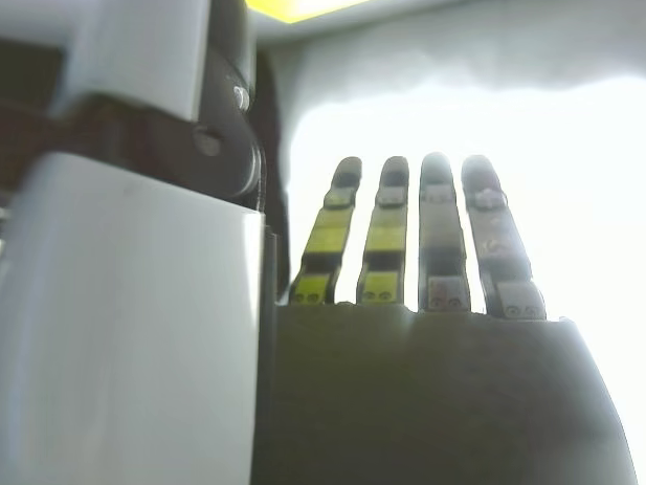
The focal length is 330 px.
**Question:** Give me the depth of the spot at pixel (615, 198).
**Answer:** I'd estimate 275 mm.

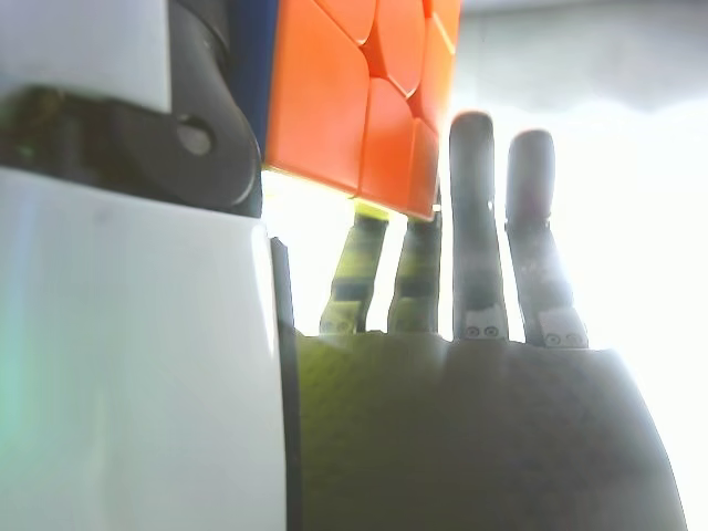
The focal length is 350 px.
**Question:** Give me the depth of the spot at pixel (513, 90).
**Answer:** I'd estimate 312 mm.

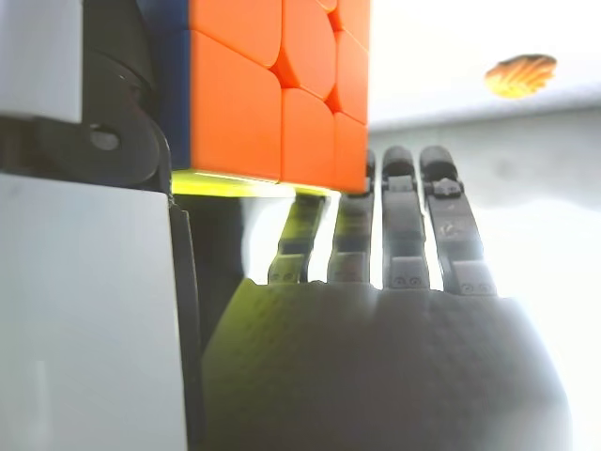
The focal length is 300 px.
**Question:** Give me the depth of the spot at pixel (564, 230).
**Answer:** I'd estimate 261 mm.

